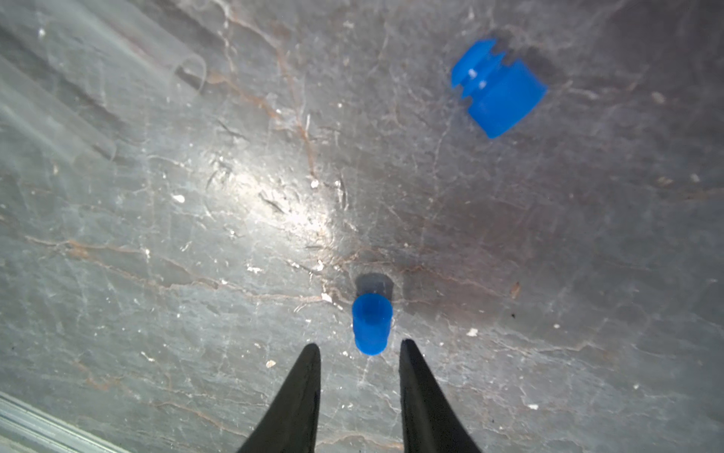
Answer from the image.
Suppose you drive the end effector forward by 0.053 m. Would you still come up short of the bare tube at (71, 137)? No
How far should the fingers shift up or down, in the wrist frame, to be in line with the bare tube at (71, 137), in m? 0.070 m up
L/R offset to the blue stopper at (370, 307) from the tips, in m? 0.005 m to the right
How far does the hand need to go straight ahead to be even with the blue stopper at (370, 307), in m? 0.014 m
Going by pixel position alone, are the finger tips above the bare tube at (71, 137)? No
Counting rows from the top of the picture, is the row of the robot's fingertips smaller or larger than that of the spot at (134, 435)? Smaller
